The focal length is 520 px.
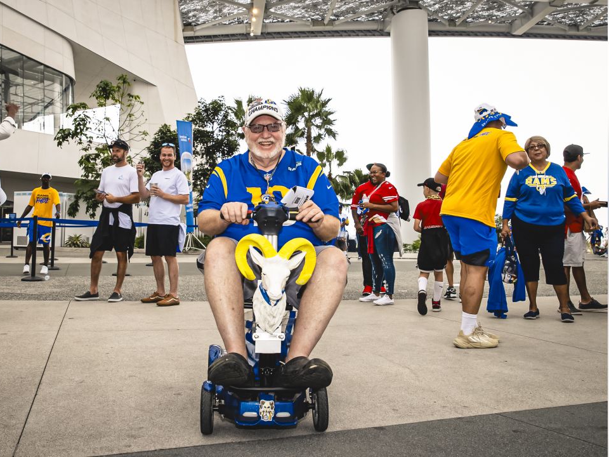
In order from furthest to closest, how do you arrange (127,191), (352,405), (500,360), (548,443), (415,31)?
(415,31) > (127,191) > (500,360) > (352,405) > (548,443)

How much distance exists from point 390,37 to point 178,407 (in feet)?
109

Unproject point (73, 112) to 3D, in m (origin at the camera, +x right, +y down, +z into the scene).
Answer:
(-7.35, -3.69, 16.02)

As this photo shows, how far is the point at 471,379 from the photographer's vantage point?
3.16 m

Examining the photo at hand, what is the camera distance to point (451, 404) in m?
2.67

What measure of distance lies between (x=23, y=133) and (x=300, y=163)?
24563mm

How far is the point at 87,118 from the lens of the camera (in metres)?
15.9

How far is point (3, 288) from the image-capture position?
695cm

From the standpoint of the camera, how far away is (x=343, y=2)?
3040cm

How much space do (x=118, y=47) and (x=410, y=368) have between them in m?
27.8

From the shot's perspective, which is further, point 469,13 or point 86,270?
point 469,13

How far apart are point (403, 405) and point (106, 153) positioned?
51.0 ft

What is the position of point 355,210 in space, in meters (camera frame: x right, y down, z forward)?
(0.68, -0.24, 7.05)

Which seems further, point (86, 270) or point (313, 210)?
point (86, 270)

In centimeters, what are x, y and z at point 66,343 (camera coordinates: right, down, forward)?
(-179, 87, 379)

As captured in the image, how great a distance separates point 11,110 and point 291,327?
3.72 m

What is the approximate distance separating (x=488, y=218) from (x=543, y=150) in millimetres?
1686

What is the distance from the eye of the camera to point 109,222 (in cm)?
619

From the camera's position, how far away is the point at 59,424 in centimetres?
221

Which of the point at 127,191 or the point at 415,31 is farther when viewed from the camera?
the point at 415,31

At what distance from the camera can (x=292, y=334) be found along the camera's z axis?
8.24 ft

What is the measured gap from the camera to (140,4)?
28.3 m

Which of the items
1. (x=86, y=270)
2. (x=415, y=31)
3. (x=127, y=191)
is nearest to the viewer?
(x=127, y=191)
